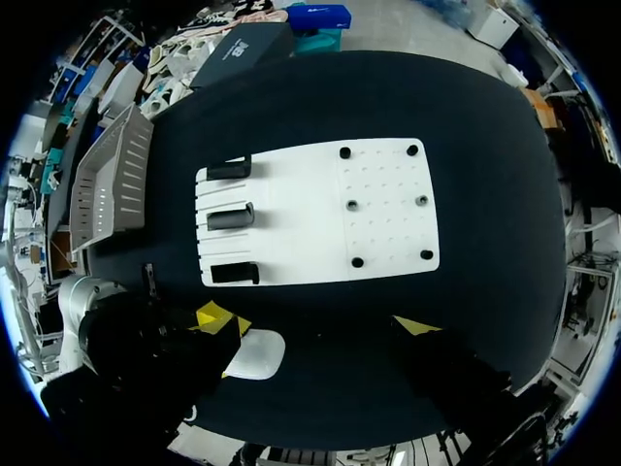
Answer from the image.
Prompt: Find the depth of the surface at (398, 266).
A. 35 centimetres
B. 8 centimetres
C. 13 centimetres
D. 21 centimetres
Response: D

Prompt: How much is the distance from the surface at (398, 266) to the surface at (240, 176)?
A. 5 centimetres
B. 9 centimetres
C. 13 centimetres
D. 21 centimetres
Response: D

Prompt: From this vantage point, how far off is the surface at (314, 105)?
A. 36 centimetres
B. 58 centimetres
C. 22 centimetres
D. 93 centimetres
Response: C

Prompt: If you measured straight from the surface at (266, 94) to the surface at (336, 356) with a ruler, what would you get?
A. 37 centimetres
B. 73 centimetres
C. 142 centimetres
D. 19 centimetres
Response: A

